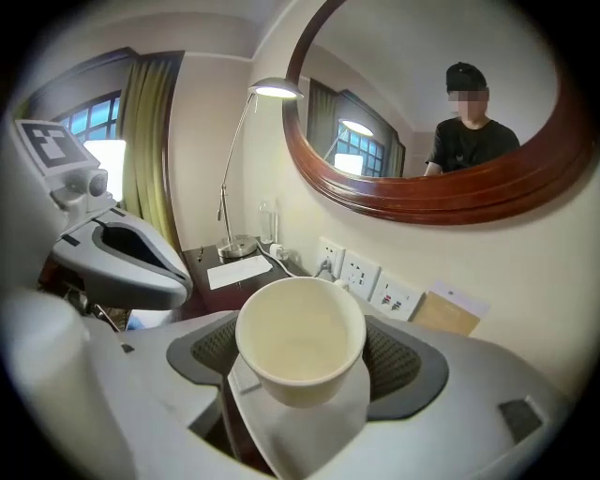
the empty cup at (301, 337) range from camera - 10.3 cm.
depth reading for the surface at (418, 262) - 19.7 cm.
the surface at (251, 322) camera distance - 9.6 cm.
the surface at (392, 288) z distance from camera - 23.8 cm.
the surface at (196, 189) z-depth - 90.6 cm.
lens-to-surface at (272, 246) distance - 55.0 cm.
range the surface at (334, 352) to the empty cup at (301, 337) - 2.9 cm.
